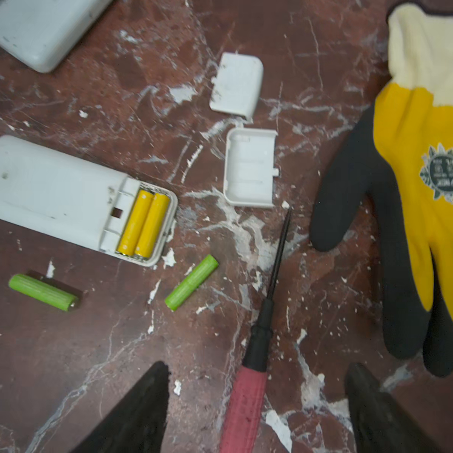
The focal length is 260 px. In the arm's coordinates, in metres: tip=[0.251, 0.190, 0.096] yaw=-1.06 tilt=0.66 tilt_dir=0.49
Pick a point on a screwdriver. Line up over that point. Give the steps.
Screwdriver: pixel (249, 384)
Spot straight below the gripper: (249, 332)
Offset right in the image ≈ 0.000 m
Offset up in the image ≈ -0.026 m
Image right, in the arm's axes = (cos(yaw), sin(yaw)) = (cos(-1.06), sin(-1.06)) = (0.489, -0.872)
Image up, in the arm's axes = (-sin(yaw), cos(yaw)) = (0.872, 0.489)
Move = offset right × image right + offset up × image up = 0.000 × (0.489, -0.872) + (-0.026) × (0.872, 0.489) = (-0.023, -0.013) m
New position = tip + move = (0.251, 0.190) + (-0.023, -0.013) = (0.228, 0.177) m
Length of the move = √((-0.023)² + (-0.013)²) = 0.026 m
Lined up before the move (within 0.02 m)? 0.026 ≥ 0.02, so no
